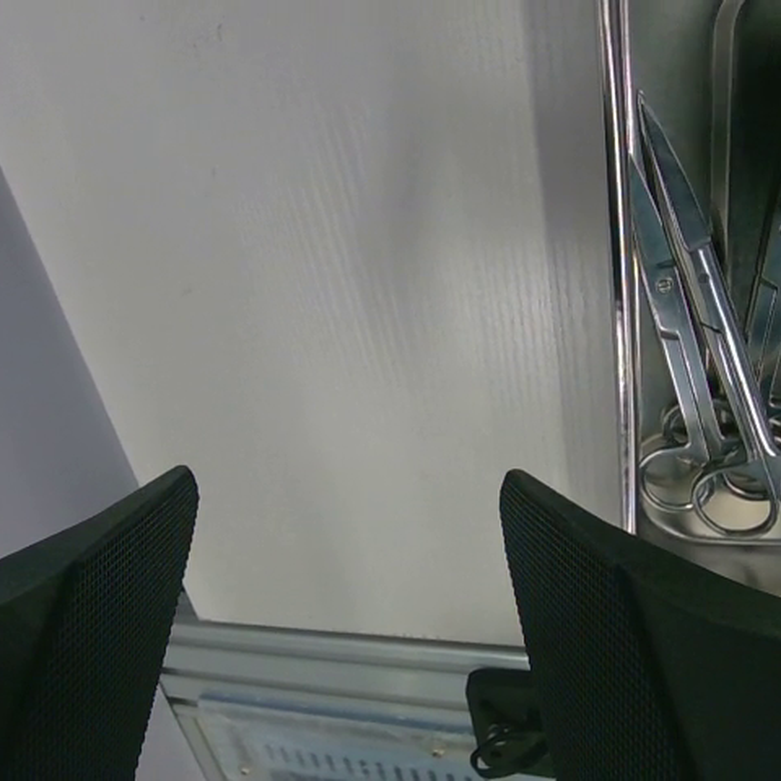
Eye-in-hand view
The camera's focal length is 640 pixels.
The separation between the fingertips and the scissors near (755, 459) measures 0.162 m.
